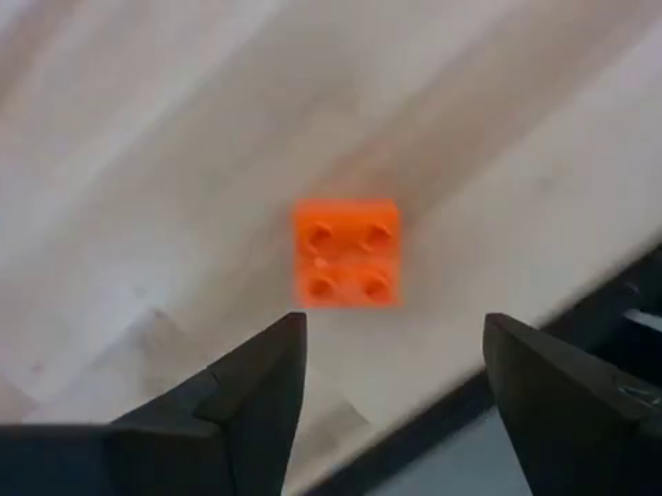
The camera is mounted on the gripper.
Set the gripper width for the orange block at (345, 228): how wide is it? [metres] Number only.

0.030

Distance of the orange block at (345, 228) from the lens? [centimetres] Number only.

12.8

